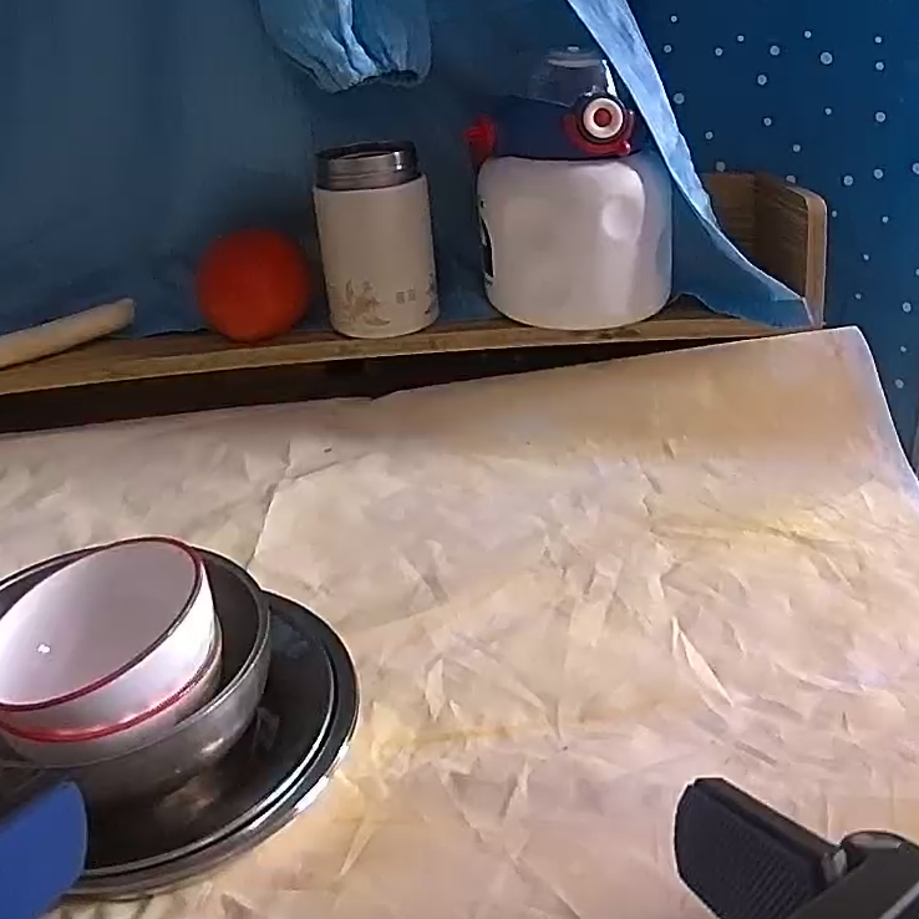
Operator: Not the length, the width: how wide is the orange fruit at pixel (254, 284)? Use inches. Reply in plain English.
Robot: The breadth of the orange fruit at pixel (254, 284) is about 2.8 in.
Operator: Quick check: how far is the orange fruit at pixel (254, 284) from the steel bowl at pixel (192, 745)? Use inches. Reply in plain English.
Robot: The distance from the orange fruit at pixel (254, 284) to the steel bowl at pixel (192, 745) is 13.2 in.
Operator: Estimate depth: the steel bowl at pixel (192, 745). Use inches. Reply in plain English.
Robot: The camera sees the steel bowl at pixel (192, 745) at a depth of 11.3 in.
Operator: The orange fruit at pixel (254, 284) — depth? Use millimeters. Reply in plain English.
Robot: The range from the camera to the orange fruit at pixel (254, 284) is 534 mm.
